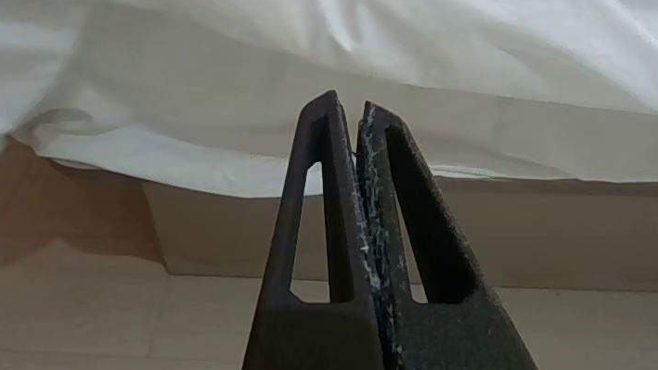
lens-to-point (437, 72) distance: 437 millimetres
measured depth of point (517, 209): 730 millimetres
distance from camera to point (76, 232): 927 millimetres
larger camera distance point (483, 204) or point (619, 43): Point (483, 204)
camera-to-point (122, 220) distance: 944 millimetres
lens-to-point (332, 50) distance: 433 millimetres
